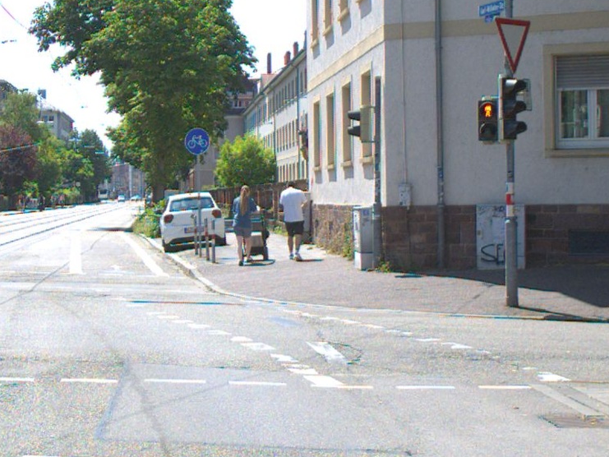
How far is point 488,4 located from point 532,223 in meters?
5.03

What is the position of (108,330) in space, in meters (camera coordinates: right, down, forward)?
(-2.21, 1.09, 14.81)

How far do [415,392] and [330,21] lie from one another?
21425 millimetres

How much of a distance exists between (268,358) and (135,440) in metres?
4.15

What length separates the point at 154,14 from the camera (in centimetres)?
5148

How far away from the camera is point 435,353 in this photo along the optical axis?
520 inches

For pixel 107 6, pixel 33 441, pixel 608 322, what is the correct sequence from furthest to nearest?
pixel 107 6 → pixel 608 322 → pixel 33 441

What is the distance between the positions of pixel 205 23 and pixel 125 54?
3.74m

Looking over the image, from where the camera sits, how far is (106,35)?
56.8 m

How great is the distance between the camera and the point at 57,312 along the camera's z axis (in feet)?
56.2

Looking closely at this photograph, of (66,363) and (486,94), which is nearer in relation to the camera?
(66,363)

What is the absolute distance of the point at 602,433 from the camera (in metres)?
9.16

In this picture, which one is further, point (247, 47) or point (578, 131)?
point (247, 47)

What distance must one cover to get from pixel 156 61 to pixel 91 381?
41676mm

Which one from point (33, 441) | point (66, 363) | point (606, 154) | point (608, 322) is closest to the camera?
point (33, 441)

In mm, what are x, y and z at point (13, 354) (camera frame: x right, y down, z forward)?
(-2715, 1126, 12236)

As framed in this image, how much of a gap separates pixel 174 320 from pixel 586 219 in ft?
30.4

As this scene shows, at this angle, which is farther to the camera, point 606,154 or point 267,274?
point 267,274

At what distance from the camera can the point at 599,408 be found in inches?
400

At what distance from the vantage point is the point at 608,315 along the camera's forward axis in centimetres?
1757

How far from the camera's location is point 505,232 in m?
22.8

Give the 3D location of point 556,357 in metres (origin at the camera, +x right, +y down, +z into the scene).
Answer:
(2.36, 1.15, 12.85)

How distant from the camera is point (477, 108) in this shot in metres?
23.2
